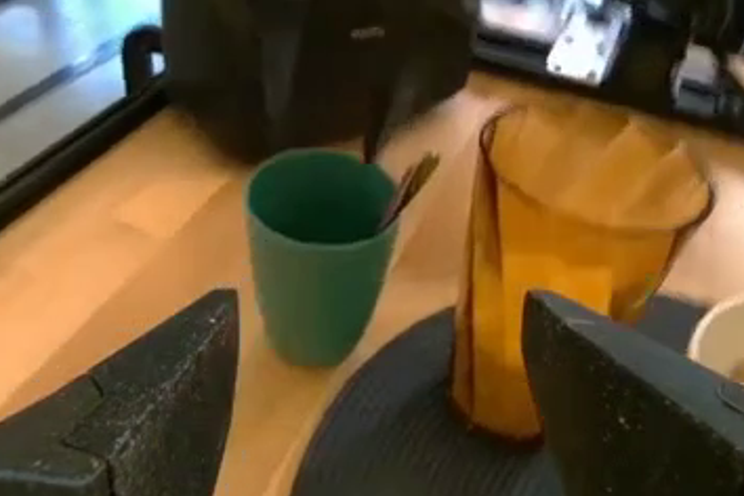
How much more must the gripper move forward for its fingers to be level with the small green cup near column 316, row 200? About 24.2 centimeters along the axis.
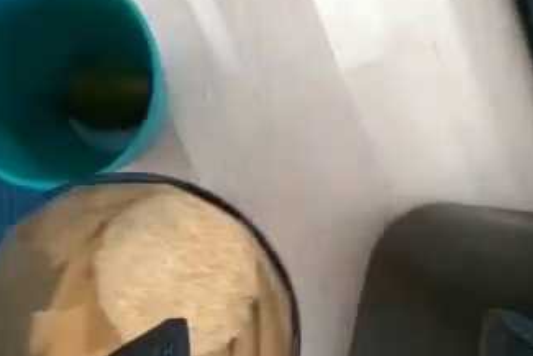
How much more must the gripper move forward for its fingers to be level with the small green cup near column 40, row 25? About 13.3 centimeters along the axis.
